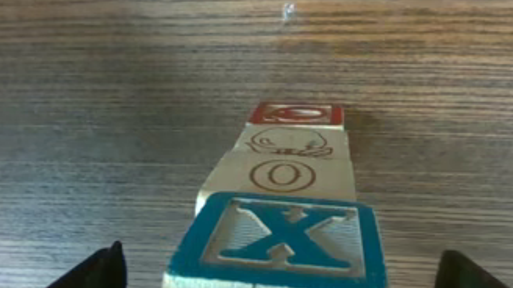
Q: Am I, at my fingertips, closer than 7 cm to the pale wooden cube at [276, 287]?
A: yes
